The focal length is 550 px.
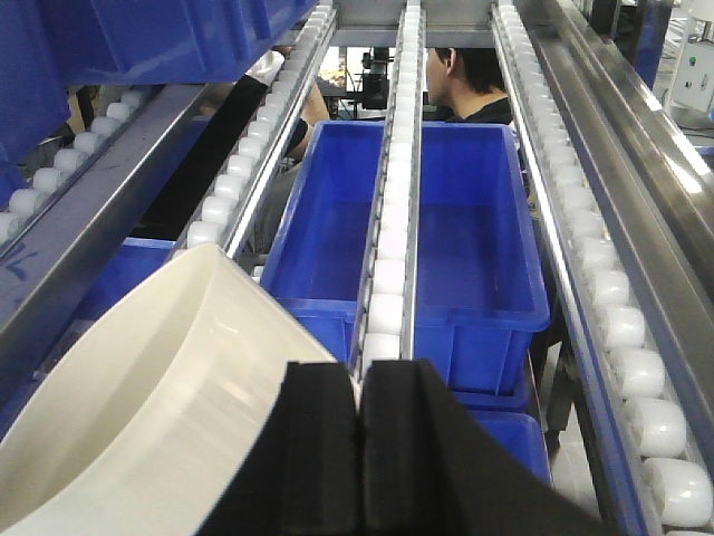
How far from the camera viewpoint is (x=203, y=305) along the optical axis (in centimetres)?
19.3

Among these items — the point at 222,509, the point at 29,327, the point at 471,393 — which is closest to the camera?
the point at 222,509

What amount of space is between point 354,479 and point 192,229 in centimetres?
37.0

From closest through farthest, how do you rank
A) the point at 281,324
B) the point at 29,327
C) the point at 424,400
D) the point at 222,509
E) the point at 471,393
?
the point at 222,509
the point at 424,400
the point at 281,324
the point at 29,327
the point at 471,393

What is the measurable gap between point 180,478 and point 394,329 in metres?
0.196

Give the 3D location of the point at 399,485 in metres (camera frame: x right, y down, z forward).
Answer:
(0.006, 0.034, 0.080)

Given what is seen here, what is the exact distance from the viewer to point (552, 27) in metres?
0.806

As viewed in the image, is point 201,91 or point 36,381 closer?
point 36,381

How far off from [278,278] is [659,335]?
1.499ft

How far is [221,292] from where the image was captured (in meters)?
0.202

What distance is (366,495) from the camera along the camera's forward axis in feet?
0.259

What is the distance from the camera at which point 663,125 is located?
1.604 feet

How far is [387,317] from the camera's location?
1.157 ft

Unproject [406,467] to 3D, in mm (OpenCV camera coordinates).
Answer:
(7, 33, 83)

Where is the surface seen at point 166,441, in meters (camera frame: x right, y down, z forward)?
(-0.056, 0.057, 0.165)

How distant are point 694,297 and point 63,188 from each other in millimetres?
494

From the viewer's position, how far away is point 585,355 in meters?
0.337

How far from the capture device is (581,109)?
629 mm

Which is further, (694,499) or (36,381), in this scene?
(36,381)

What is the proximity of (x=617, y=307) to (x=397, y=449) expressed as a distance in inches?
12.01

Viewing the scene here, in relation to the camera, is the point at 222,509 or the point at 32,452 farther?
the point at 32,452

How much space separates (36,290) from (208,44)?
1.032 ft

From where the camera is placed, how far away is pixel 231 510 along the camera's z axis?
0.074 metres
